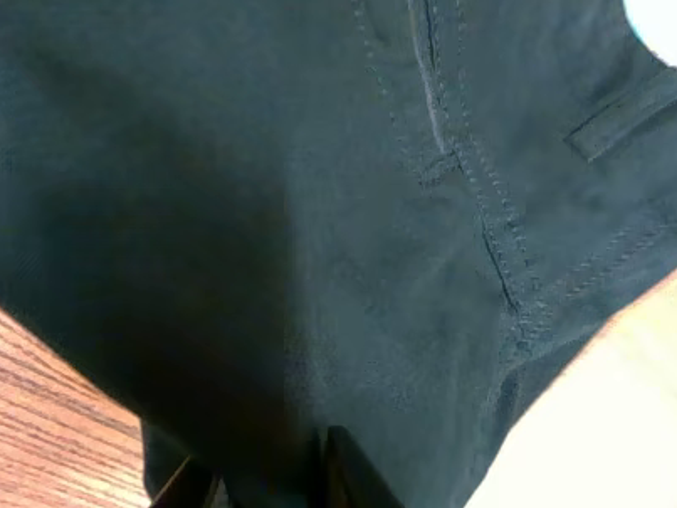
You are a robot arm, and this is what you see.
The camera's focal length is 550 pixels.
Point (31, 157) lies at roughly 13 cm from the camera.
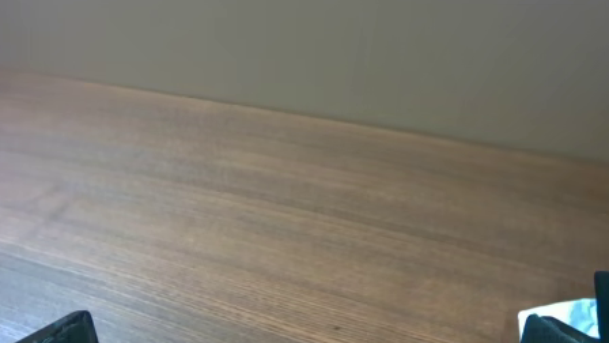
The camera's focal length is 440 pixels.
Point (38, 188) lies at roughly 47 cm from the camera.
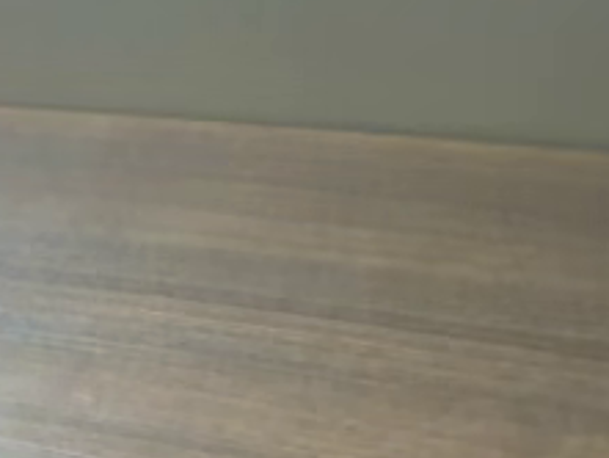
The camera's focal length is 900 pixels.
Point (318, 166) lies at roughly 60 cm from the camera.
